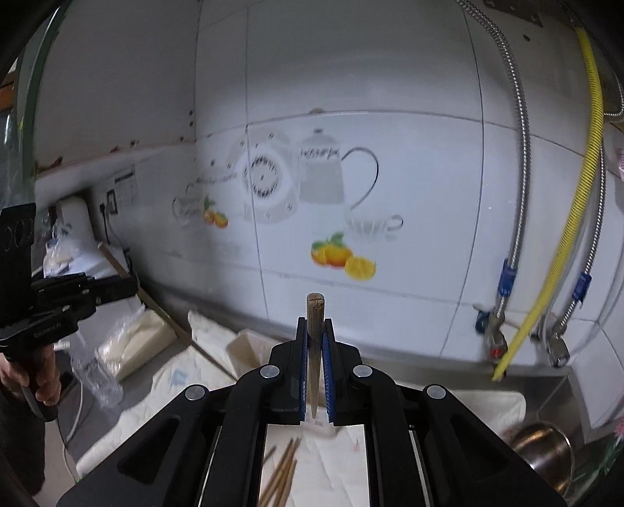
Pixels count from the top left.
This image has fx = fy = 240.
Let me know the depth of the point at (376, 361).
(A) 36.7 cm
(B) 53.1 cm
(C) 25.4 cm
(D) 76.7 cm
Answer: (A)
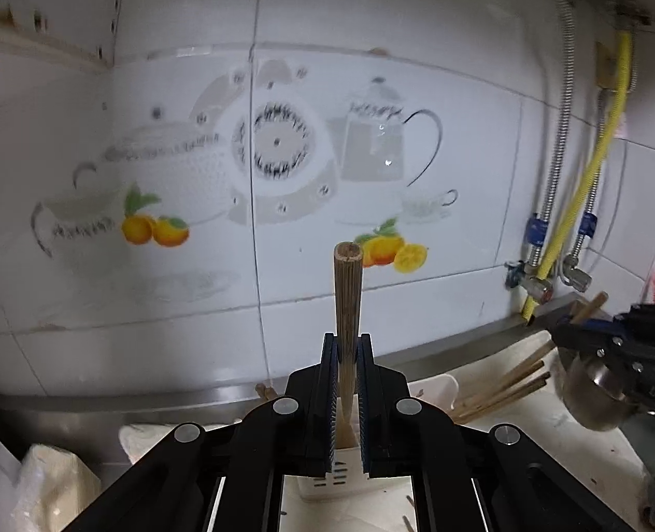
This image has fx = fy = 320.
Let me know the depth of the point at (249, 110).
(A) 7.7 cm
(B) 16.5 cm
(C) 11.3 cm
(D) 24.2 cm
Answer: (D)
